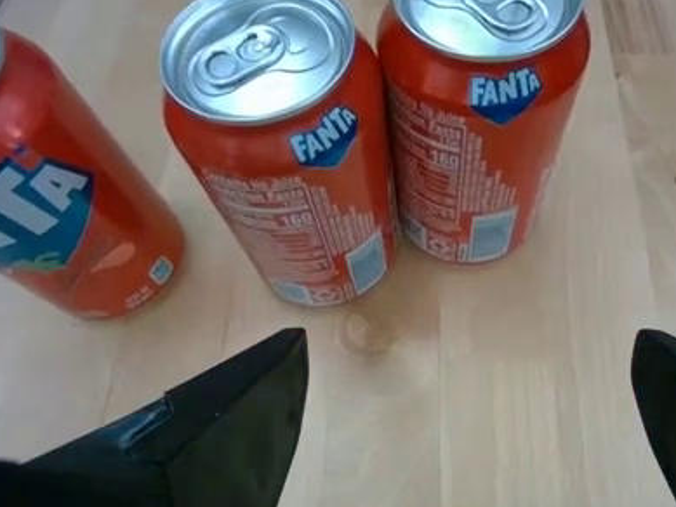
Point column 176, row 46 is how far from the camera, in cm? 16.5 centimeters
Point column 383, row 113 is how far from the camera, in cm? 18.0 centimeters
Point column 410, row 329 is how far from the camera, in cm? 24.6 centimeters
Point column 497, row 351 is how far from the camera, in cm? 23.6 centimeters
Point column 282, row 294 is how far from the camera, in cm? 24.6 centimeters
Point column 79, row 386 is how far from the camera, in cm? 26.0 centimeters
